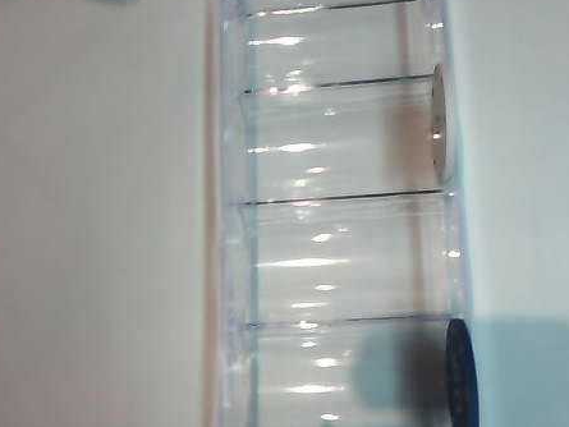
Query: i need the depth for pixel (123, 237)
Result: 21.5 cm
Query: Guess how far pixel (154, 183) is from the lens.
Result: 21.8 cm
Query: Does pixel (489, 211) fall at a range of less than 10 cm from the camera?
Result: No
Query: Would pixel (411, 313) be farther from the viewpoint than pixel (183, 53)?
Result: No
